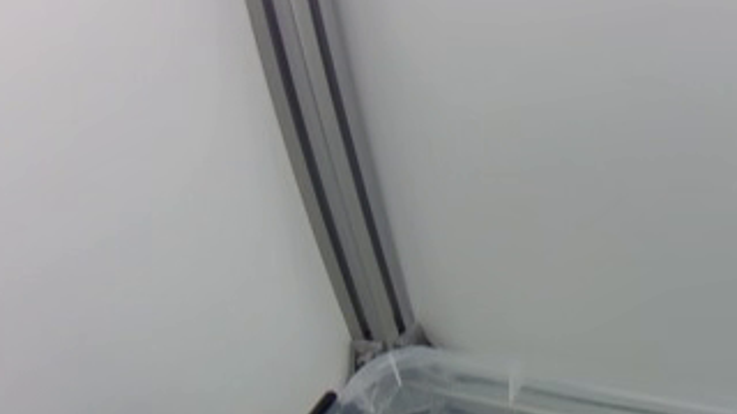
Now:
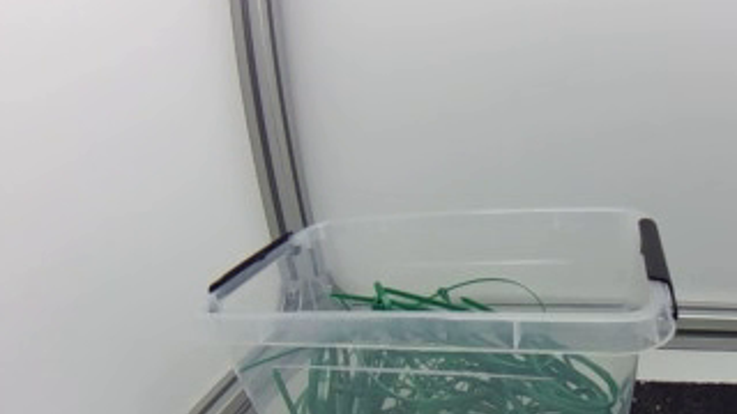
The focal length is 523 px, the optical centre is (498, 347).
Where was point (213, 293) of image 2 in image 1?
out of view
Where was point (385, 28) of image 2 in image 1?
out of view
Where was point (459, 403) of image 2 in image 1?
out of view
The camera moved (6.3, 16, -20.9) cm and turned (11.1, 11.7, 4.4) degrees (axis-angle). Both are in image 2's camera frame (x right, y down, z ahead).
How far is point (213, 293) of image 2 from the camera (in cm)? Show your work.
Match in image 1: out of view, so can't triangulate
Depth by eye ≈ 31.0 cm
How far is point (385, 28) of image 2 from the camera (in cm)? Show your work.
Match in image 1: out of view, so can't triangulate
Depth by eye ≈ 46.3 cm
